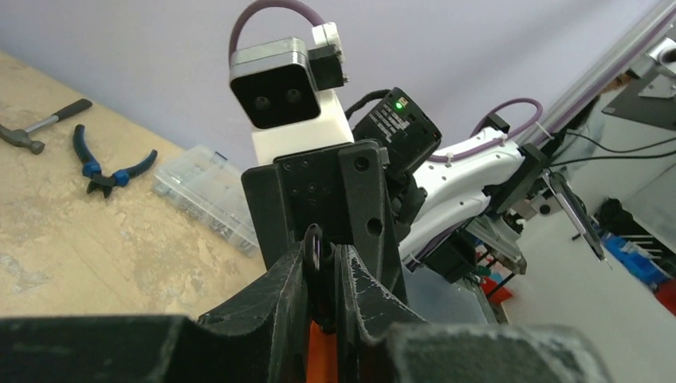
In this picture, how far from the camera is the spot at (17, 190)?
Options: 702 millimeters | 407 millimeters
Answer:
407 millimeters
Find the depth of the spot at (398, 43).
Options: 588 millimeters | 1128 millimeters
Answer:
588 millimeters
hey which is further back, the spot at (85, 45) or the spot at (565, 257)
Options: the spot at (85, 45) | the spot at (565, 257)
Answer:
the spot at (565, 257)
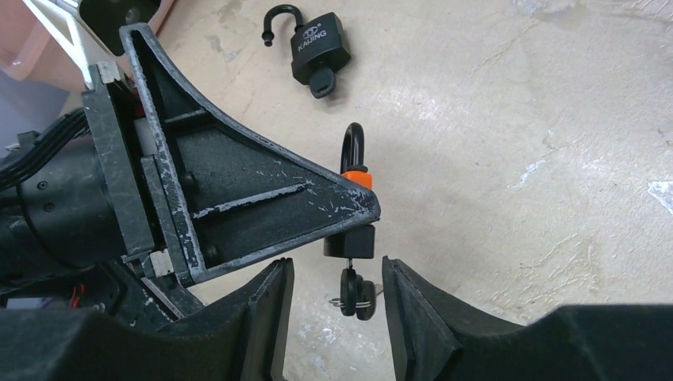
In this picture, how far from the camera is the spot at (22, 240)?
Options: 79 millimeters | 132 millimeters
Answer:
132 millimeters
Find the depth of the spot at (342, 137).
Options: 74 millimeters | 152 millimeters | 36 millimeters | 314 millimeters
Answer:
314 millimeters
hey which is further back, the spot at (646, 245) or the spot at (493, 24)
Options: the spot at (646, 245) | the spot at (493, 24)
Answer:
the spot at (493, 24)
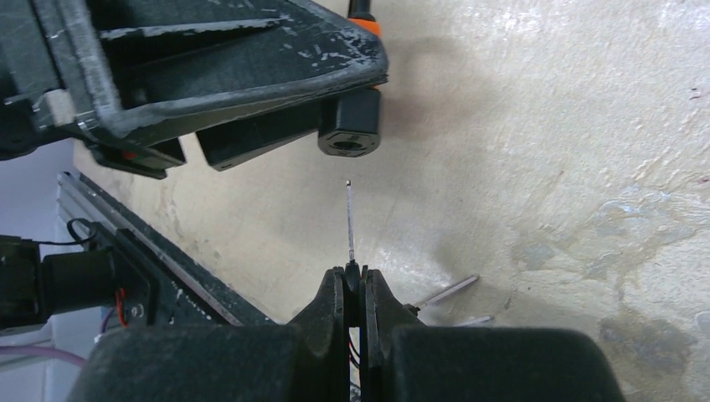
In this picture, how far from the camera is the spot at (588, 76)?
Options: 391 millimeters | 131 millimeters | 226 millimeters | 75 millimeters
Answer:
131 millimeters
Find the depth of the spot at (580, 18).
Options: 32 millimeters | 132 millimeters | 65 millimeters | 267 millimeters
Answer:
132 millimeters
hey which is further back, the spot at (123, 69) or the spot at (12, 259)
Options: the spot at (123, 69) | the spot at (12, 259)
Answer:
the spot at (12, 259)
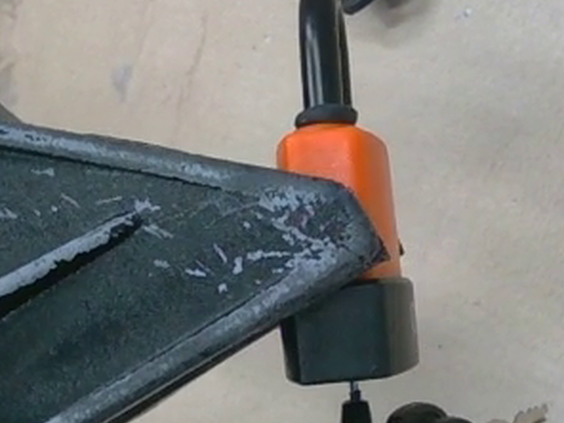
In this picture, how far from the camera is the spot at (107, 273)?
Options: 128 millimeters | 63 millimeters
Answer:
128 millimeters
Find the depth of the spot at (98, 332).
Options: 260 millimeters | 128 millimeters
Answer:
128 millimeters
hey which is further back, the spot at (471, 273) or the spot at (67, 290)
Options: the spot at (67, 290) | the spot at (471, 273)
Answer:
the spot at (471, 273)
